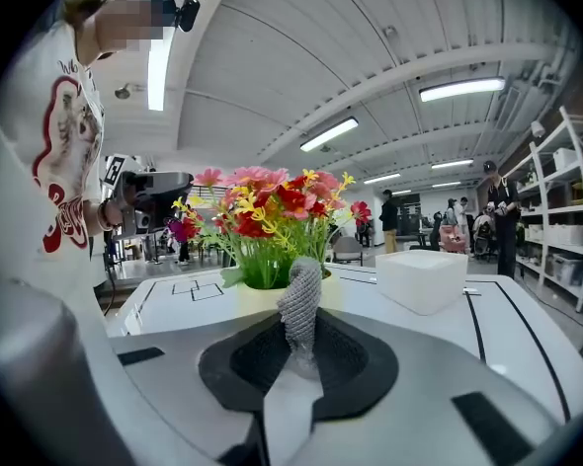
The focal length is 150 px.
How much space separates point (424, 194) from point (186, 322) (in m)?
6.68

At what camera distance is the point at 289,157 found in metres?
3.78

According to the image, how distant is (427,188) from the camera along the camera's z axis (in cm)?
410.4

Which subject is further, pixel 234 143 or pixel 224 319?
pixel 234 143

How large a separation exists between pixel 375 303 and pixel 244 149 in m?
3.89

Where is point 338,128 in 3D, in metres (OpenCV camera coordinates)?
(0.737, -1.707, 2.058)

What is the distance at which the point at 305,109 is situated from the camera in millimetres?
2052

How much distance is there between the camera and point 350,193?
5.13 metres

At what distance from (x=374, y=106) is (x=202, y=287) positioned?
3.15 meters

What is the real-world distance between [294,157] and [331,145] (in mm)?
1042

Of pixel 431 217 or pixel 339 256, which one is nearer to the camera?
pixel 339 256

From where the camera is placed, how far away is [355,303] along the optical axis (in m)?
0.22

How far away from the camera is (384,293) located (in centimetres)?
22.3

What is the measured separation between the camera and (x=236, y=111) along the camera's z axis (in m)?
1.98

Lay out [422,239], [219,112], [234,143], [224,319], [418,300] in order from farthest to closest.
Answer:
1. [234,143]
2. [422,239]
3. [219,112]
4. [224,319]
5. [418,300]

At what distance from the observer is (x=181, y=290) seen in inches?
12.62

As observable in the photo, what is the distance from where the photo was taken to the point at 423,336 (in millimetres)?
107

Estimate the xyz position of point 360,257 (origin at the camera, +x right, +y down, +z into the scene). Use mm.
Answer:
(1167, 414, 2353)

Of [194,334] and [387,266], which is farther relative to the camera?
[387,266]

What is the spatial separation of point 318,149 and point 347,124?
1.52m

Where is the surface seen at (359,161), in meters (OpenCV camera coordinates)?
(1.875, -2.032, 3.691)

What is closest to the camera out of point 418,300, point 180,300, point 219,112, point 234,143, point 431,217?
point 418,300

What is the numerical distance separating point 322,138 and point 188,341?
9.693ft
